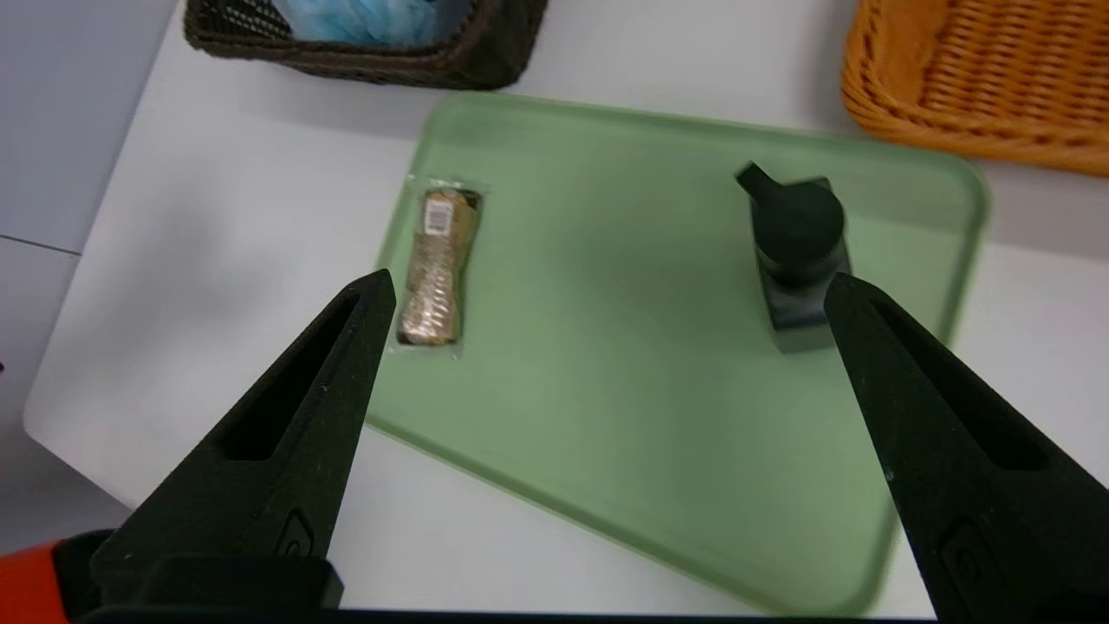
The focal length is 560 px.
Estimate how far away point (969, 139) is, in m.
0.23
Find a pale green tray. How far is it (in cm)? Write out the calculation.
Position in the image: (621, 401)
Endpoints: (634, 547), (710, 121)
Span in the image = √((710 - 634)² + (547 - 121)²) = 433 px
Actual span ≈ 27.2 cm
Depth = focal length × actual span / span in the image = 560 × 27.2 / 433 = 35.2 cm
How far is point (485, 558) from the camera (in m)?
0.37
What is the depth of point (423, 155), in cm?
45.3
